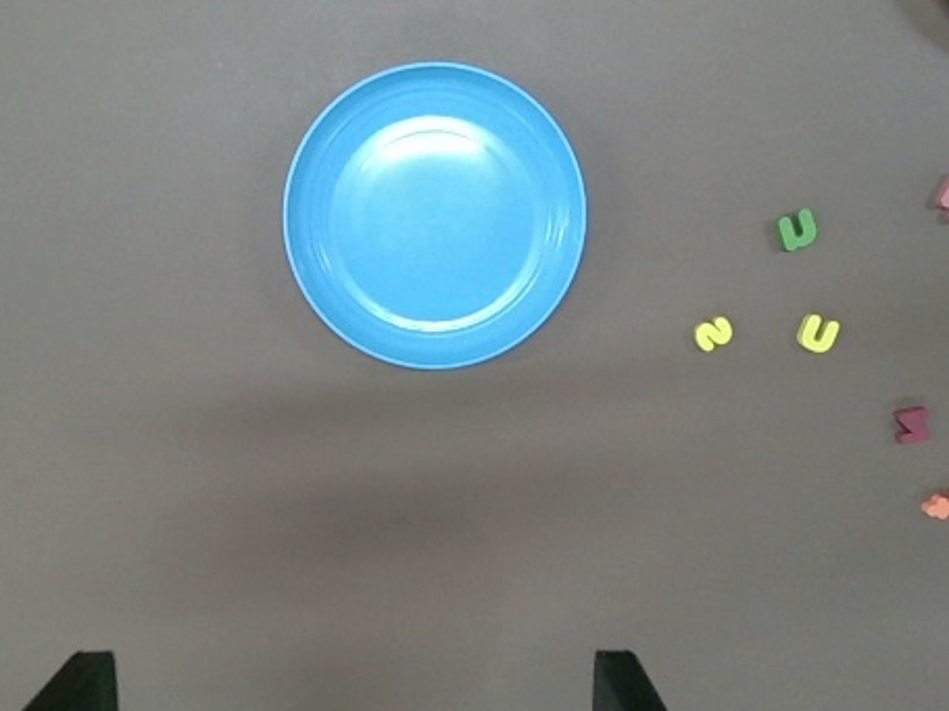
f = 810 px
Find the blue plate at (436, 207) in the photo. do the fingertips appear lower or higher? The fingertips are lower in the photo.
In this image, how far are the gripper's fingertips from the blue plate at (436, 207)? Something like 41.4 cm.
